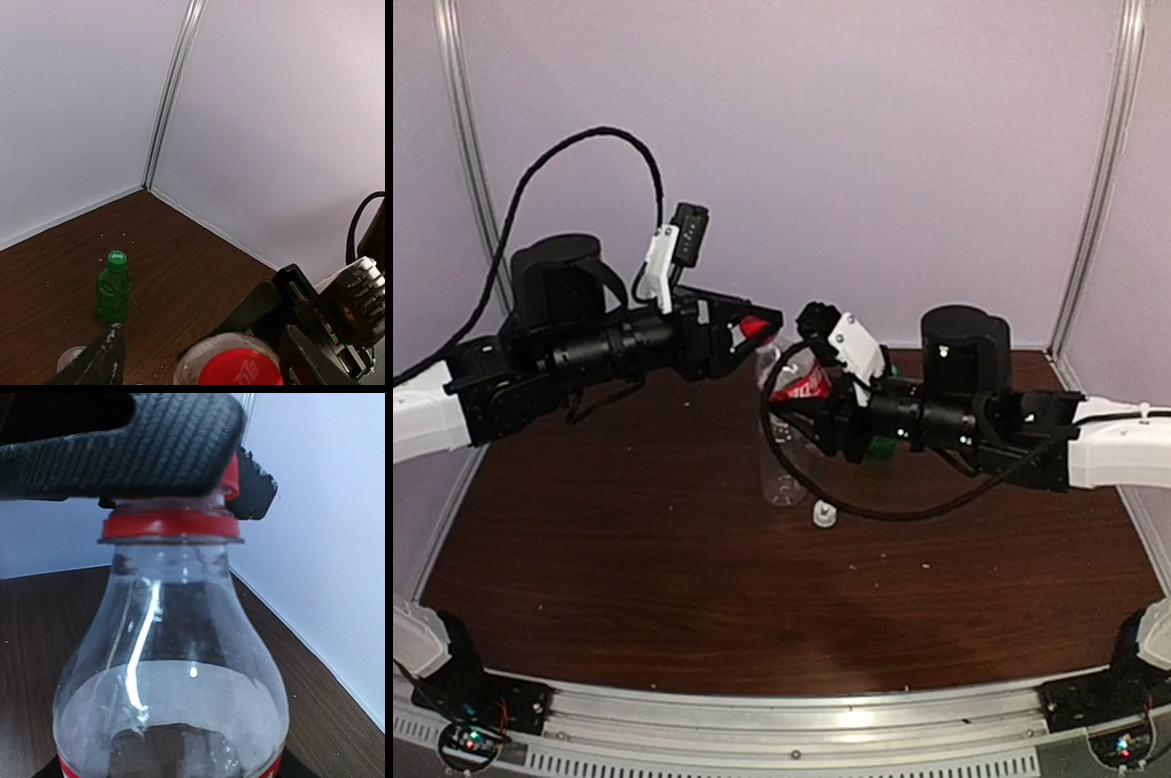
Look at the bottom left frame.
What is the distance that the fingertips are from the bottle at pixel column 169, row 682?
4.8 cm
